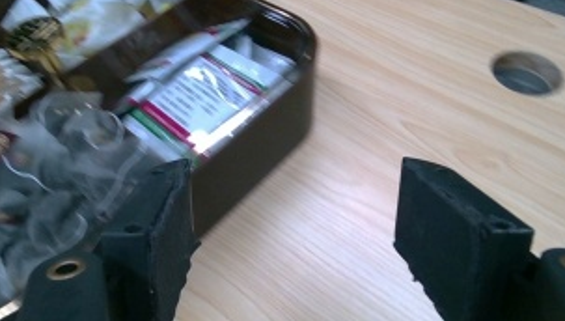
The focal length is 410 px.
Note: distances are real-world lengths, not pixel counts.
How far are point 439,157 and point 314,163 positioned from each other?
0.08m

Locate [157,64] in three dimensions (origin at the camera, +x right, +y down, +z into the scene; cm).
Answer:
(-8.2, -6.3, 26.1)

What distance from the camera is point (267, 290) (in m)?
0.22

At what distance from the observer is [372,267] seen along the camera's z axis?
229 mm

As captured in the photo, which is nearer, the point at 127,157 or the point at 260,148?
the point at 127,157

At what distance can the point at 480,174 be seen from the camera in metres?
0.26

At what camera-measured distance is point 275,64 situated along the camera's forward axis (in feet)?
0.88

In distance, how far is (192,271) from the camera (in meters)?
0.23

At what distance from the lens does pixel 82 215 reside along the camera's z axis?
0.650 feet

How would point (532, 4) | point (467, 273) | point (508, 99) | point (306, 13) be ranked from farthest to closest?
point (532, 4) > point (306, 13) > point (508, 99) > point (467, 273)

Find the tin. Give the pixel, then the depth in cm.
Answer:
[304,38], 25.4 cm

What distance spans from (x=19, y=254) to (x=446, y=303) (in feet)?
0.59

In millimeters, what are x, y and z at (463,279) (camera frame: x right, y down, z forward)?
(33, 22, 76)

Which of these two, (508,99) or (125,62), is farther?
(508,99)

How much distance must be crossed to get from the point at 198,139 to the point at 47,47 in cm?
13.9

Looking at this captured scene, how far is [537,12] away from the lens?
362mm

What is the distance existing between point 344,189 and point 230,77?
3.91 inches

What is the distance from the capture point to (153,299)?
0.228 ft
